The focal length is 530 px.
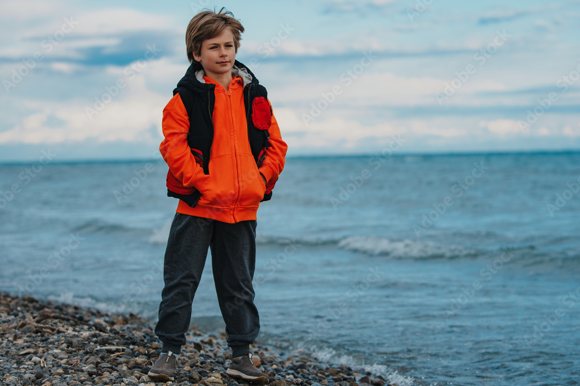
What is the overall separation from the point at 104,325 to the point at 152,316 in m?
1.82

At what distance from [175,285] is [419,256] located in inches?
358

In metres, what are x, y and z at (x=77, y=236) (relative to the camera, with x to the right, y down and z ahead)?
(-6.38, 1.30, 16.00)

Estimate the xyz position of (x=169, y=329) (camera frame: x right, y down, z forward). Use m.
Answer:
(-0.80, 0.91, 3.55)

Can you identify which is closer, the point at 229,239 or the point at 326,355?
the point at 229,239

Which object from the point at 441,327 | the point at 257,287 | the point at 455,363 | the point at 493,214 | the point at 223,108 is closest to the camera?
the point at 223,108

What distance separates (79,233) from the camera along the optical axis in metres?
16.5

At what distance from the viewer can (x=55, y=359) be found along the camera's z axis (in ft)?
13.5

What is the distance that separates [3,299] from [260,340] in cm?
366

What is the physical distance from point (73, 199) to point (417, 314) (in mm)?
26303

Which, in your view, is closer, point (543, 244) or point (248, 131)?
point (248, 131)

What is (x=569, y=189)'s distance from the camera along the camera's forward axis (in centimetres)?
2818

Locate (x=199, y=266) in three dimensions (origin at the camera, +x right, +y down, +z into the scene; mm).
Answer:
(-605, 490, 3565)

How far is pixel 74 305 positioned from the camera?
26.2 ft

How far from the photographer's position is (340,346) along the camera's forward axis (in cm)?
611

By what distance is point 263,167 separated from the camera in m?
3.53

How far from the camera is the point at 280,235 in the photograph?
596 inches

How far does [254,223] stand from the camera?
3.67 metres

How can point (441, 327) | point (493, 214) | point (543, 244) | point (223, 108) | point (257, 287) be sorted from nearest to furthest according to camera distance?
point (223, 108)
point (441, 327)
point (257, 287)
point (543, 244)
point (493, 214)

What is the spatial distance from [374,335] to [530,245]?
7.86m

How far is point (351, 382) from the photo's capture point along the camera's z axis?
482cm

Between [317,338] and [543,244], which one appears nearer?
[317,338]

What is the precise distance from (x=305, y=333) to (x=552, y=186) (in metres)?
28.8
